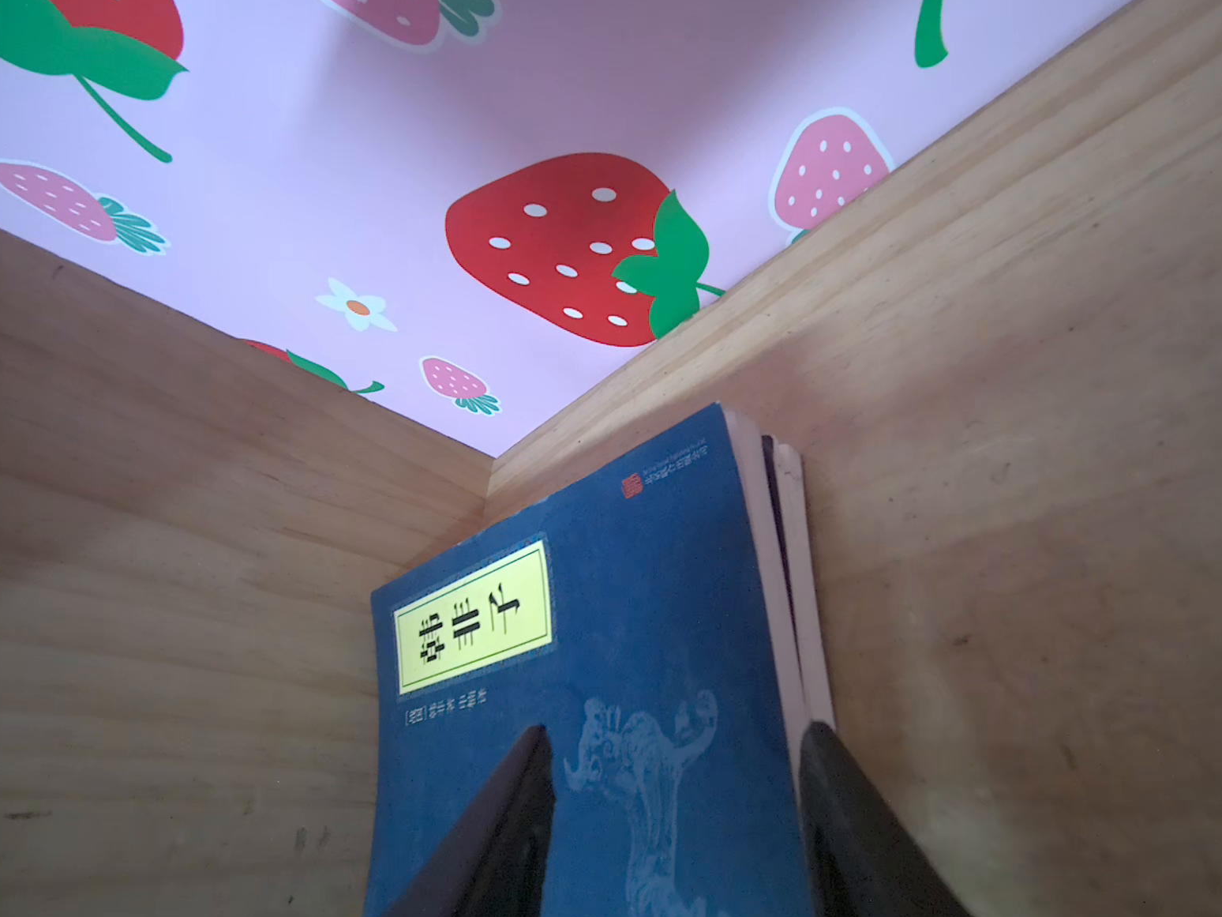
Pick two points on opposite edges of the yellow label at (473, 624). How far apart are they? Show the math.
Physical span ≈ 3.2 cm
Endpoints: (458, 580), (488, 664)
Span in the image = √((488 - 458)² + (664 - 580)²) = 89 px
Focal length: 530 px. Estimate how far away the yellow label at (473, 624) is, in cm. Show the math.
Depth = focal length · physical span / span in the image = 530 · 3.2 / 89 = 19.1 cm
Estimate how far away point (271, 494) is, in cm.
21.7
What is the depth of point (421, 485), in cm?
26.7
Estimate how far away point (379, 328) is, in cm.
48.2
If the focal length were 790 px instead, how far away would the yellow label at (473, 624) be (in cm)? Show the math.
Depth = focal length · physical span / span in the image = 790 · 3.2 / 89 = 28.4 cm
